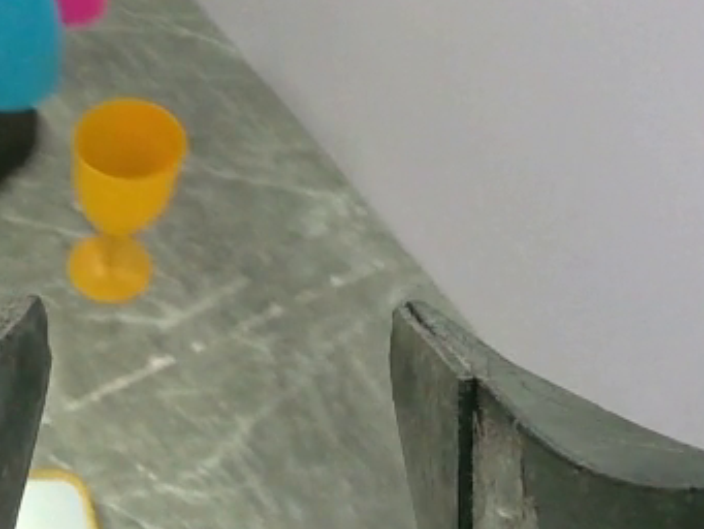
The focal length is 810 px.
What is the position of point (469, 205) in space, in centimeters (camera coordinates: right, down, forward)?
(10.4, -5.4, 74.7)

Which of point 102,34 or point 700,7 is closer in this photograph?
point 700,7

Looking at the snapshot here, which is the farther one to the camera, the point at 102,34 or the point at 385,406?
the point at 102,34

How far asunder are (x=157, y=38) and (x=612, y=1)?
0.524 metres

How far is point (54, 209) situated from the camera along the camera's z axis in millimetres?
720

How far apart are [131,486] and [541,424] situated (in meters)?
0.560

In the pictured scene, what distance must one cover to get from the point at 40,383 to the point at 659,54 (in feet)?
1.714

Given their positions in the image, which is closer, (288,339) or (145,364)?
(145,364)

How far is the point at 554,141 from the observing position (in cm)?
65.3

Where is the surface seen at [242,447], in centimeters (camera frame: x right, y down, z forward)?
(-8.8, 14.5, 64.9)

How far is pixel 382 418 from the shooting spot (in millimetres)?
706

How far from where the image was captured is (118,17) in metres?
0.901

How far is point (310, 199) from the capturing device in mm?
829

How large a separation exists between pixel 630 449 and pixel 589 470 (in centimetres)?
1.2

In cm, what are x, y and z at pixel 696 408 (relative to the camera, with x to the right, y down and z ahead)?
(25.4, 10.6, 64.5)

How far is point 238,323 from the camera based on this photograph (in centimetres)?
71.3

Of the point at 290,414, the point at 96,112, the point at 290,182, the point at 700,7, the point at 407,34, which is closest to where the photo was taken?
the point at 700,7

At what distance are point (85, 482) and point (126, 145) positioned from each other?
257 millimetres

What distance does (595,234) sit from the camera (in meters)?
0.656

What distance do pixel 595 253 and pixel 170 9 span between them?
22.55 inches

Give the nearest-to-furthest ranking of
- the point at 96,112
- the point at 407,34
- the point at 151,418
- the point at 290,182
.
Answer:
1. the point at 96,112
2. the point at 151,418
3. the point at 407,34
4. the point at 290,182

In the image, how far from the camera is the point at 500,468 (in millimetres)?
95

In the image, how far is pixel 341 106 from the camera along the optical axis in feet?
2.719
